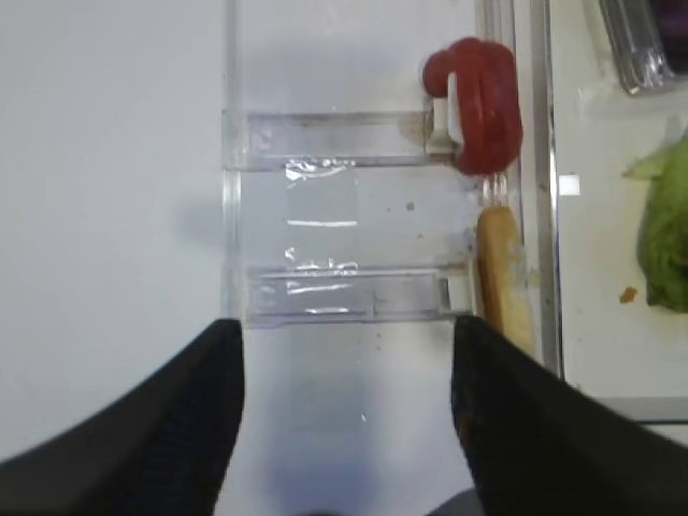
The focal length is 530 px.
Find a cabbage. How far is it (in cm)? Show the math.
Location: (662, 244)
Opposite edges: (656, 154), (656, 304)
Size in the image = 304 - 154 = 150 px
Real size ≈ 9.3 cm
Distance from the camera = focal length * real size / size in the image = 530 * 9.3 / 150 = 32.9 cm
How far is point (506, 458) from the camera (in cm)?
8.7
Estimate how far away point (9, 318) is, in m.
0.332
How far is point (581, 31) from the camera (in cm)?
34.2
